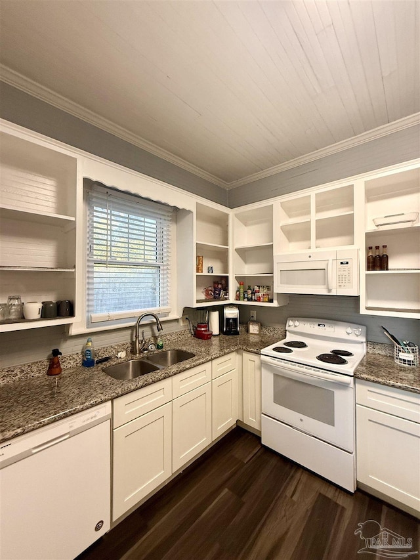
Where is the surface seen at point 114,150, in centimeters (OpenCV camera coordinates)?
(-85, -115, 205)

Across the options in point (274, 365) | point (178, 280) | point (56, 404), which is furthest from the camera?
point (178, 280)

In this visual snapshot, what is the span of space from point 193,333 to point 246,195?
1905 millimetres

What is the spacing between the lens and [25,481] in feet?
3.44

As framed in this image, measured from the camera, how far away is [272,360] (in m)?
2.03

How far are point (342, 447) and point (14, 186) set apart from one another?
2915mm

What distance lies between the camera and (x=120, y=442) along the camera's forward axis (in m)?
1.40

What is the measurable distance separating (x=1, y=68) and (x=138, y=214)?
4.03 feet

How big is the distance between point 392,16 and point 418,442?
94.9 inches

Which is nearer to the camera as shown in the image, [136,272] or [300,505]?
[300,505]

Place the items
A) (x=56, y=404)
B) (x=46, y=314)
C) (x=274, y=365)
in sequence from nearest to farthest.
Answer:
(x=56, y=404) < (x=46, y=314) < (x=274, y=365)

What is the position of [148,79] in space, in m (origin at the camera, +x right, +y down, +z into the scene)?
(-0.41, -1.34, 1.54)

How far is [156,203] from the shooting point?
2.40 metres

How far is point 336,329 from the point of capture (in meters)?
2.19

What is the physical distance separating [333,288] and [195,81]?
190 centimetres

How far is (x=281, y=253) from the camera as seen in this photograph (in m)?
2.45

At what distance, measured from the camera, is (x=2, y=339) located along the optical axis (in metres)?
1.46

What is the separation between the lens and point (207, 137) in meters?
2.17

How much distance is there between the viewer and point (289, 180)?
267 cm

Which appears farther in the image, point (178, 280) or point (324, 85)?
point (178, 280)

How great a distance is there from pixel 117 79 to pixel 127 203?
899mm

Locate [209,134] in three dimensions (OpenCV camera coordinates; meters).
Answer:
(-0.01, -1.34, 2.13)
